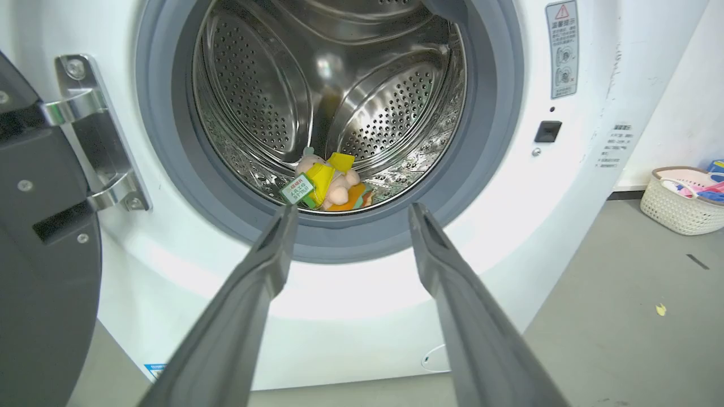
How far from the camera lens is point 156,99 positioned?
8.66 inches

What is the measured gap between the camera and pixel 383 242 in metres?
0.330

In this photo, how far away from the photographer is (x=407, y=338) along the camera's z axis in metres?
0.417

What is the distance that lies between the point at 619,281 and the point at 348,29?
94.0 cm

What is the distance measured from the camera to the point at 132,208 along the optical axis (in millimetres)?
268

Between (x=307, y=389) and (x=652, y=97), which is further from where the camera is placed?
(x=307, y=389)

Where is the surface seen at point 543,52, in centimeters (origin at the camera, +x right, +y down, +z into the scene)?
(16.2, -12.5, 23.1)

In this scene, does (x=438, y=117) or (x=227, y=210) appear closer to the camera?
(x=227, y=210)

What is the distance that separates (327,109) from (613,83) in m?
0.494

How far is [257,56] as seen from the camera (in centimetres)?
54.9

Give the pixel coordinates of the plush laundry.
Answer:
(326,183)

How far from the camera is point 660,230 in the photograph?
888mm

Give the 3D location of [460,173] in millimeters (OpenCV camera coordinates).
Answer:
(118, -26, 311)

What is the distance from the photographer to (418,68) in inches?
22.45

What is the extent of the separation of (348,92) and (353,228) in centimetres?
35.8

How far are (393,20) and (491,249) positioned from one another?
0.450 metres

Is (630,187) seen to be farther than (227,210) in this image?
Yes

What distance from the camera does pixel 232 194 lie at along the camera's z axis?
1.014 ft
